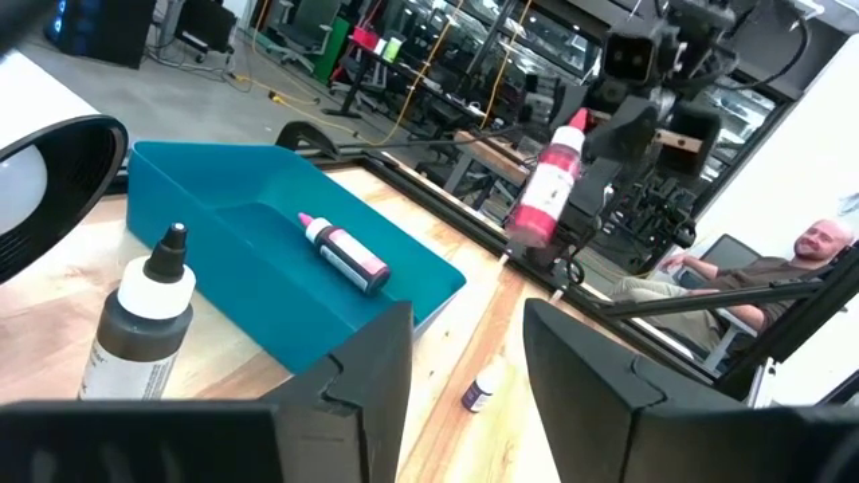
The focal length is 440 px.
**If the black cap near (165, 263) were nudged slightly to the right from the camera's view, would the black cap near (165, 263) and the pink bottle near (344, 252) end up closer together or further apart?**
Closer together

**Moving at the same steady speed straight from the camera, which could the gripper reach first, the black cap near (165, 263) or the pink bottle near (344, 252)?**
The black cap

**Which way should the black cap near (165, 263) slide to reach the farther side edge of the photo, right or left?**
Right

